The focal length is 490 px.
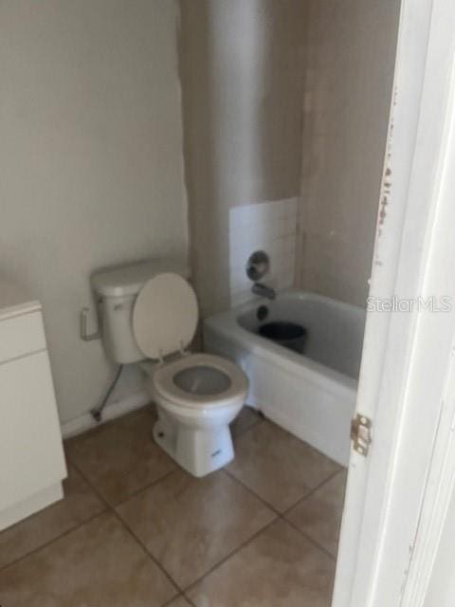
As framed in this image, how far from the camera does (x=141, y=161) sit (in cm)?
203

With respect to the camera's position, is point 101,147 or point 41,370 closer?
point 41,370

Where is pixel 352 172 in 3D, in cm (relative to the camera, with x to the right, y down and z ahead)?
(60, -63, 237)

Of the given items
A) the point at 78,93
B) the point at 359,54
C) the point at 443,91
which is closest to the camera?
the point at 443,91

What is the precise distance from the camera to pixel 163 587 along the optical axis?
1.52 m

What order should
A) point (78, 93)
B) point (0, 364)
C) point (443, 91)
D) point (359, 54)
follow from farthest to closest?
1. point (359, 54)
2. point (78, 93)
3. point (0, 364)
4. point (443, 91)

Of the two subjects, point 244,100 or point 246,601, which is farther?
point 244,100

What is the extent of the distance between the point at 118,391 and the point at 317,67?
5.90ft

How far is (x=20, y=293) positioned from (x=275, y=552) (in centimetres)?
119

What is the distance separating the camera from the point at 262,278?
261 centimetres

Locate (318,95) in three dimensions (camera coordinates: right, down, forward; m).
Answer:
(0.44, -1.01, 2.38)

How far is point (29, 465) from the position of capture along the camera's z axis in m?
1.65

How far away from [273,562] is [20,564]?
825 mm

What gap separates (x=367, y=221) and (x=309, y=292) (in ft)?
1.71

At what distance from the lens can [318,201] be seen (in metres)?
2.55

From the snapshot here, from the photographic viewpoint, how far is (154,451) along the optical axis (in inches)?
82.7

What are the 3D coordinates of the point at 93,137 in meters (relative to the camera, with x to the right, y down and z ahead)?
(-0.51, -0.63, 1.87)

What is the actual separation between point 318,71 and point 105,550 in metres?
2.22

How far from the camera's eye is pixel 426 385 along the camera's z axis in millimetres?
562

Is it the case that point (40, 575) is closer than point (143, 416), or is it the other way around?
point (40, 575)

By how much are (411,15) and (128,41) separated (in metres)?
1.65

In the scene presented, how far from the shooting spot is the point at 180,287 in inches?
81.7

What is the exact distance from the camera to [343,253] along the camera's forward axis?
8.29 feet
